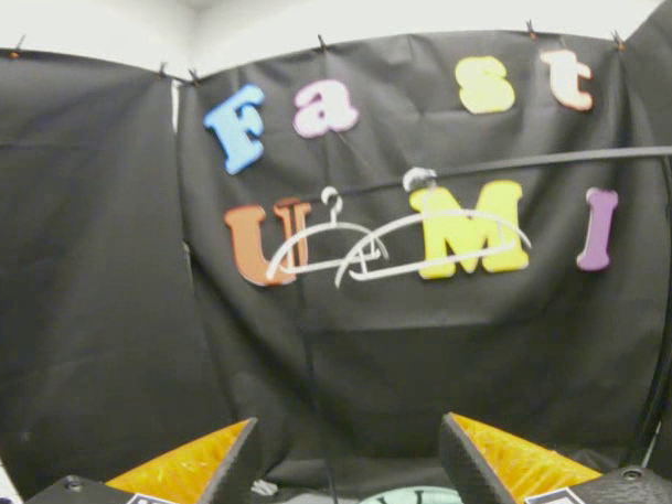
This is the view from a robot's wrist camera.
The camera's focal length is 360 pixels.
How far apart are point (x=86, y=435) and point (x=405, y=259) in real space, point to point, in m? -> My estimate is 1.129 m.
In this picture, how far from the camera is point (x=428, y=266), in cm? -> I'd estimate 101.4 cm.
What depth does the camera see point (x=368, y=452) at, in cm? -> 110.9 cm or so.
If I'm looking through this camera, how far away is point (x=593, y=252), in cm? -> About 86.5 cm from the camera.
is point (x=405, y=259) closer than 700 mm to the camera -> No.
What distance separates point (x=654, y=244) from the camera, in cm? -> 74.8 cm, roughly.
